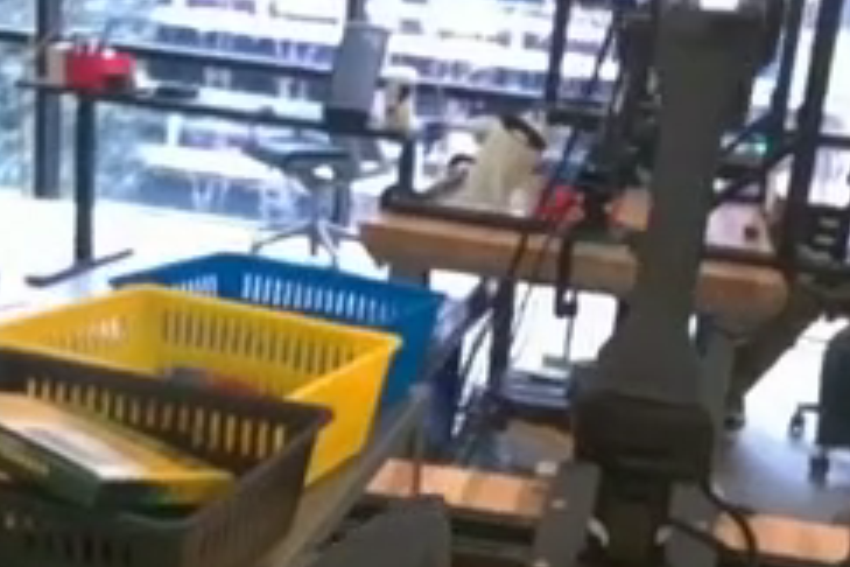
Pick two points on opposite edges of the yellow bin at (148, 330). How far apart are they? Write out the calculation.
True size ≈ 15.9 cm
Edge pixels: (45, 312), (375, 416)
Size in pixels = √((375 − 45)² + (416 − 312)²) = 346 px
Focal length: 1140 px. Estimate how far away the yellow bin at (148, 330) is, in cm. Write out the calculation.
Distance = focal length × true size / size in pixels = 1140 × 15.9 / 346 = 52.4 cm
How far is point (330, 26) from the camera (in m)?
4.31
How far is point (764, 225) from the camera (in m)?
2.38
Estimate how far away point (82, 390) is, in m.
0.45
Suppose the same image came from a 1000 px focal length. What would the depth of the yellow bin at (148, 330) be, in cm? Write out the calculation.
Distance = focal length × true size / size in pixels = 1000 × 15.9 / 346 = 46.0 cm
